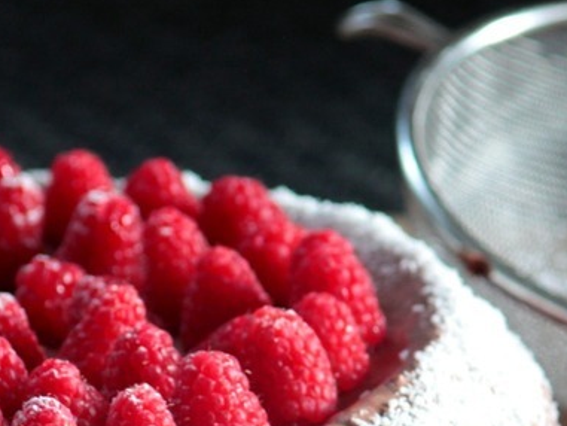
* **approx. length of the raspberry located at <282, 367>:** 25 millimetres
